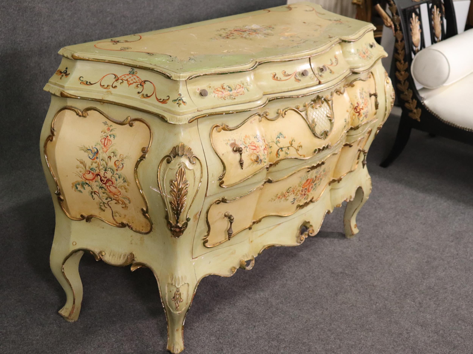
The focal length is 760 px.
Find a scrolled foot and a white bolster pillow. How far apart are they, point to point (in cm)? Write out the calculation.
Scrolled foot: at (68, 281), depth ≈ 262.8 cm
White bolster pillow: at (454, 58), depth ≈ 339.4 cm
Difference in the image plane ≈ 179.3 cm
Depth difference = 339.4 − 262.8 = 76.6 cm
Straight-line distance = √(difference in the image plane² + depth difference²) = √(179.3² + 76.6²) = 195.0 cm
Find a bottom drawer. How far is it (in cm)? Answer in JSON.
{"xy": [281, 194], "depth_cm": 262.8}
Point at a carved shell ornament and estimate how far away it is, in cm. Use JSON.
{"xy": [415, 32], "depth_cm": 348.7}
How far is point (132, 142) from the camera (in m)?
2.33
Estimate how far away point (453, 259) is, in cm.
310.1
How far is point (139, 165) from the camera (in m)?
2.32
